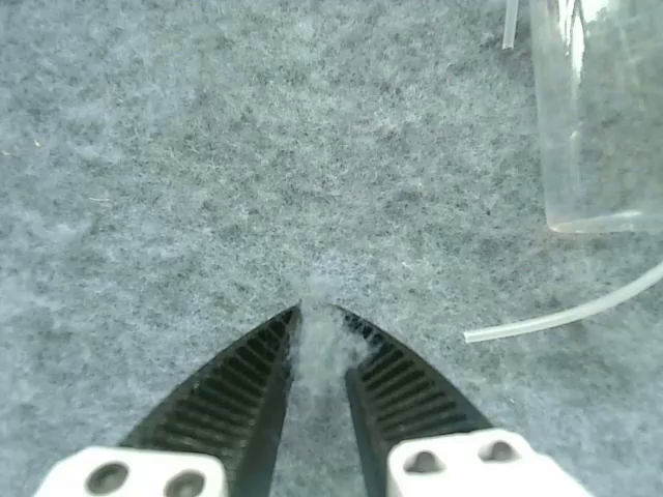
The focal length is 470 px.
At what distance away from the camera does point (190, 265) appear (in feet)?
0.445

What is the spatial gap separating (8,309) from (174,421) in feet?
0.270

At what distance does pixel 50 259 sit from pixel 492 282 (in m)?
0.128

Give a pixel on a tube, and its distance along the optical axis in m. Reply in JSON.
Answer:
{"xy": [580, 312], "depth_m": 0.131}

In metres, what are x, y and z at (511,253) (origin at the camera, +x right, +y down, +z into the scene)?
(0.051, 0.001, 0.132)

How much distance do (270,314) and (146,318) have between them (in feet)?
0.118

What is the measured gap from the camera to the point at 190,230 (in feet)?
0.447

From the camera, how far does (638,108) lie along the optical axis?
0.439 feet

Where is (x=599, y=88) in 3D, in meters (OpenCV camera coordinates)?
(0.077, -0.046, 0.135)

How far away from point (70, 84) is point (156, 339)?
0.080m

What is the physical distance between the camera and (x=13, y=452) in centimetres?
13.4

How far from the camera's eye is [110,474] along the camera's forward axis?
0.240 ft

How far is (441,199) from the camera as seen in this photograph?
134 millimetres

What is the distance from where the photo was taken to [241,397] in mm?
96

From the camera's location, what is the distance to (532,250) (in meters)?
0.132
